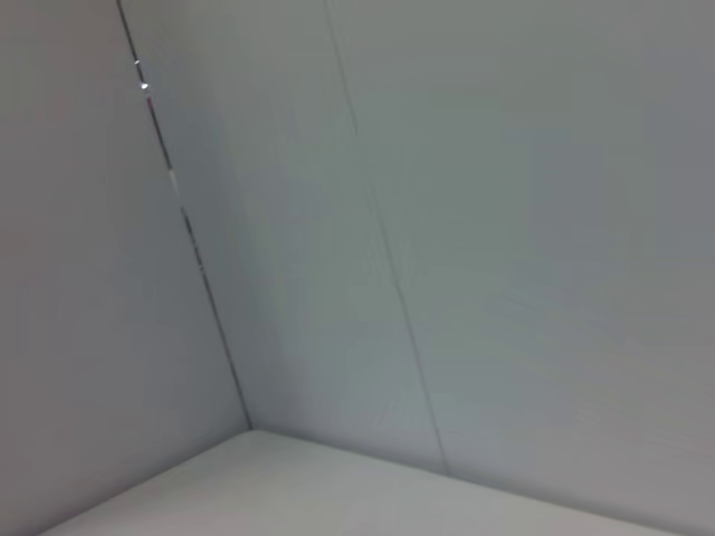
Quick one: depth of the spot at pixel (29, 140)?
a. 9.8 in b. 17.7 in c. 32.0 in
c
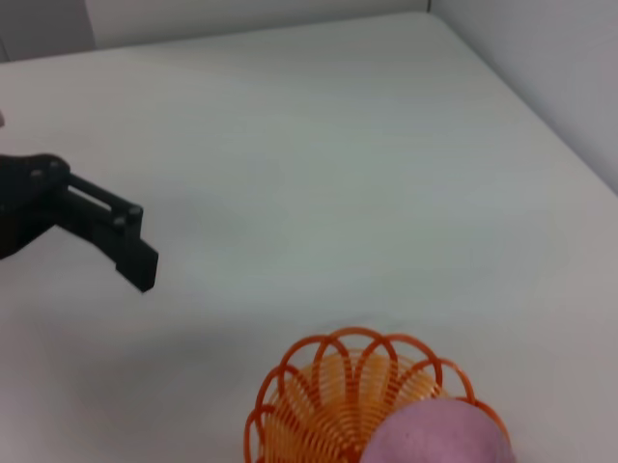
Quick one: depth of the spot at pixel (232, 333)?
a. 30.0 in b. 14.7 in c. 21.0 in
b
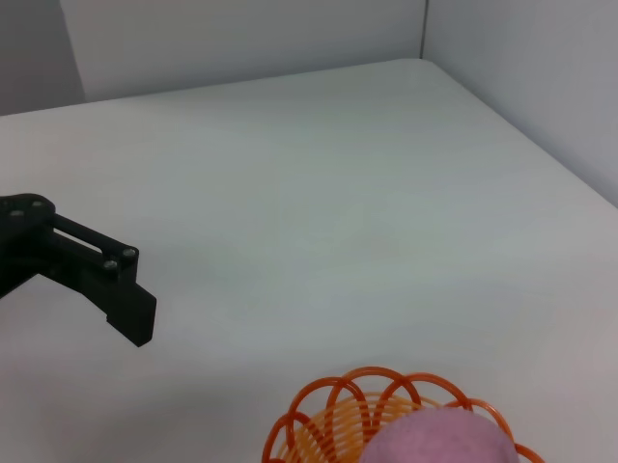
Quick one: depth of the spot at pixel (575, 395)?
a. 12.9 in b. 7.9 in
a
